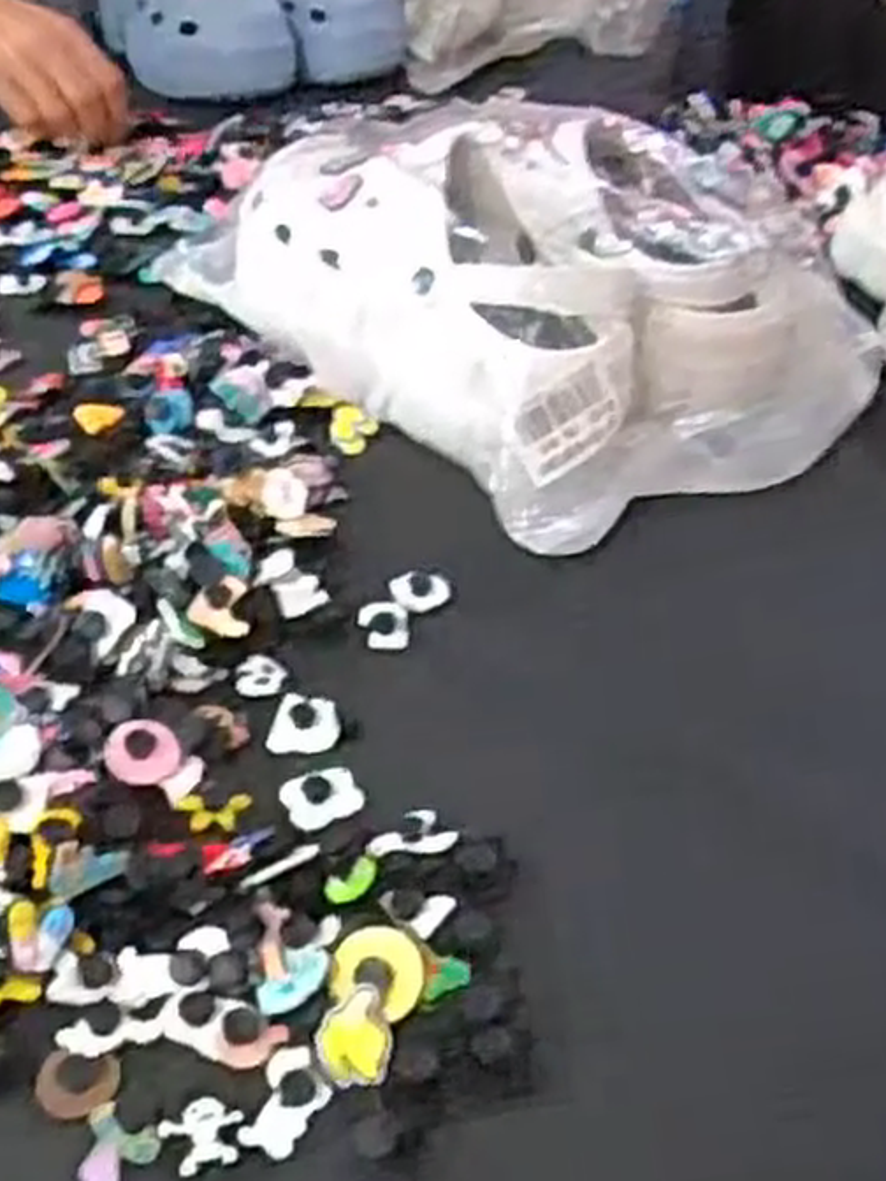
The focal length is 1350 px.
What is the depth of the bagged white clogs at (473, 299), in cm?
71.9
